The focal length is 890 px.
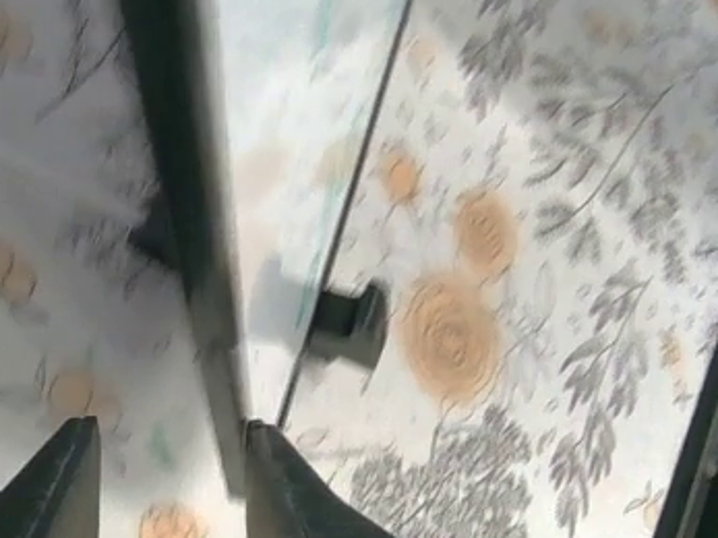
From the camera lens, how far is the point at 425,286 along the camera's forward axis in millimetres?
287

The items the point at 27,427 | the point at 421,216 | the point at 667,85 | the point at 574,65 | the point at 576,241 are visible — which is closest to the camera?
the point at 27,427

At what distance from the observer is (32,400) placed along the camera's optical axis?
0.198 m

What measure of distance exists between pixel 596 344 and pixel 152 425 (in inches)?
6.97

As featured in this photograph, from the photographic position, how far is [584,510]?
0.307 m

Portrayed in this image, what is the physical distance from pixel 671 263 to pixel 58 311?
252mm

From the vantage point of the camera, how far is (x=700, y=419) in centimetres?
36.0

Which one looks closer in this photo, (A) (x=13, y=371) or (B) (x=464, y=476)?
(A) (x=13, y=371)

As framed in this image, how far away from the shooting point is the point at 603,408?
32.6 centimetres

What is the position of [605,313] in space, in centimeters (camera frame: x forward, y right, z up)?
(33.9, 8.5, -1.7)

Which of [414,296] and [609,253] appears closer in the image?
[414,296]

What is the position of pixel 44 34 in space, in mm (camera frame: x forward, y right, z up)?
(224, -82, 61)

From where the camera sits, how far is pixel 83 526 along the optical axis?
0.345ft

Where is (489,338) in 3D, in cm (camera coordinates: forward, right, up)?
(29.9, 4.0, -2.3)

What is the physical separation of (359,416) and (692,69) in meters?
0.245

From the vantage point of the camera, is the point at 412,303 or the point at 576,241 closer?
the point at 412,303

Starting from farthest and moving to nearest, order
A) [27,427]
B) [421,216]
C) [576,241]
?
[576,241]
[421,216]
[27,427]

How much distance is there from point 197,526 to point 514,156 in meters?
0.178

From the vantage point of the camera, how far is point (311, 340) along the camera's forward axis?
0.230 meters

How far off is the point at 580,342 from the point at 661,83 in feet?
0.432

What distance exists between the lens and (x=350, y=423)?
0.256 metres

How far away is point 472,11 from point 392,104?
6.0 centimetres

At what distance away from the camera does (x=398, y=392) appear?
270mm
